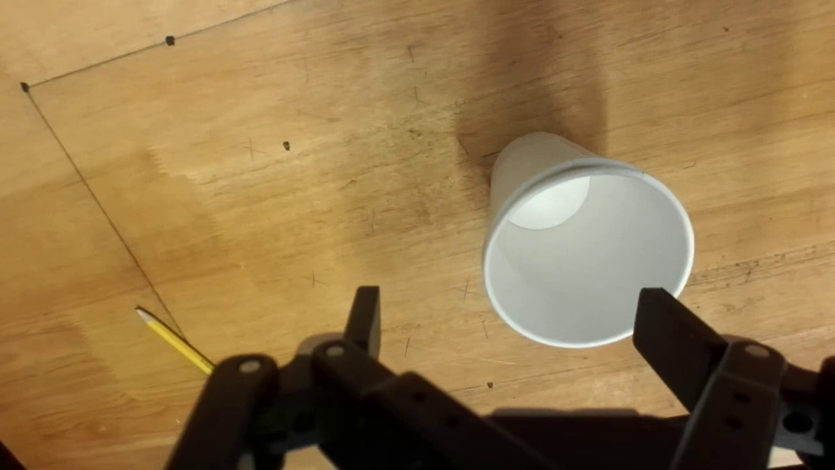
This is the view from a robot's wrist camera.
1. What's the distance to the white cup from the camera position in cm?
Approx. 28.0 cm.
2. Set the gripper width for the white cup: how wide is it in cm?
Approx. 9.0 cm.
